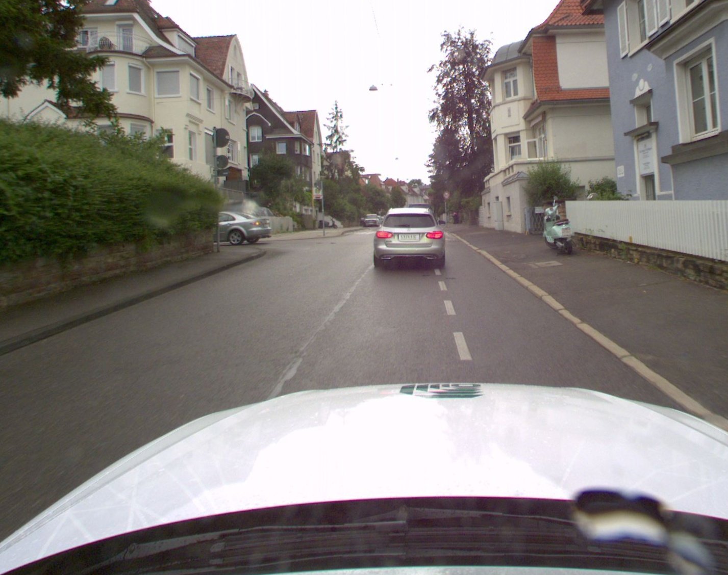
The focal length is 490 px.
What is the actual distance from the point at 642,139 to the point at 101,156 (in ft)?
42.9

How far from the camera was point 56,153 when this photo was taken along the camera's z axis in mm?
8775

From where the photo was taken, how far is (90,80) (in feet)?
39.5

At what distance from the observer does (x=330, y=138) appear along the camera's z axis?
64799 mm

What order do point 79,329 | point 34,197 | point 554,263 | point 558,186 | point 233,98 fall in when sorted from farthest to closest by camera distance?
point 233,98 → point 558,186 → point 554,263 → point 34,197 → point 79,329

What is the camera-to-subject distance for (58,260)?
9.36 m

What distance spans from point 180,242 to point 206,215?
4.31ft

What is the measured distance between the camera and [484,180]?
96.0 ft

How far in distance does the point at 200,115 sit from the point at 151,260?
23.1m

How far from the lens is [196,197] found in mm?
13868

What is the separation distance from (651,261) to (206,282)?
8776 mm

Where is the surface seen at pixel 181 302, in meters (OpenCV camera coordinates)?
(-2.93, 0.16, 8.87)

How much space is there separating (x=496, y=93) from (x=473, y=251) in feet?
39.8

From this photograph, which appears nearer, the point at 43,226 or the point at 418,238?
the point at 43,226

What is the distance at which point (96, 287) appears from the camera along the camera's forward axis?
9830 millimetres

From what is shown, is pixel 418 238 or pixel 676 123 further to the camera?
pixel 418 238

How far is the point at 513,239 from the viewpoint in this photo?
688 inches

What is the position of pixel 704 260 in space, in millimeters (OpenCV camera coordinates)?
(5253, -369, 7016)

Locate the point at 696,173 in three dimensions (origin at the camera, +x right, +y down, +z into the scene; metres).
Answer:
(6.23, -2.04, 8.29)

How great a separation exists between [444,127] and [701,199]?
28.5 meters

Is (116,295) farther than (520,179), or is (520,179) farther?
(520,179)

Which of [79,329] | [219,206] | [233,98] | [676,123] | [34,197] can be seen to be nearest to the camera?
[79,329]

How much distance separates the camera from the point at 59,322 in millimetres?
7276
